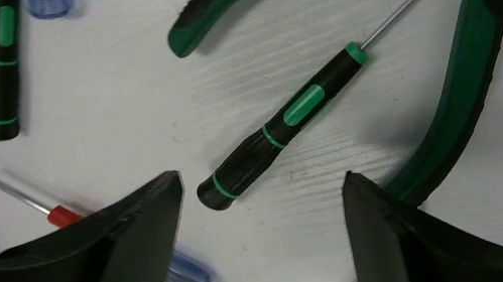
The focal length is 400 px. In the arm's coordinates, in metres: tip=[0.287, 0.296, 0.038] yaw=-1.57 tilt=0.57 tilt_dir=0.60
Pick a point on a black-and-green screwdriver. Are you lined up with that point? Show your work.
Black-and-green screwdriver: pixel (260, 148)
Spot straight below the gripper: (278, 156)
Error right in the picture ~ -0.008 m
Error up in the picture ~ 0.003 m
Picture right, in the arm's axes = (cos(yaw), sin(yaw)) = (cos(-1.57), sin(-1.57)) = (0.001, -1.000)
Picture up, in the arm's axes = (-sin(yaw), cos(yaw)) = (1.000, 0.001)
Move = error right * picture right + error up * picture up = -0.008 * (0.001, -1.000) + 0.003 * (1.000, 0.001) = (0.003, 0.008) m
Goal = tip + move = (0.287, 0.296) + (0.003, 0.008) = (0.290, 0.304) m
Distance to move = sqrt(0.003**2 + 0.008**2) = 0.009 m
Lined up (within 0.02 m)? 0.009 < 0.02, so yes
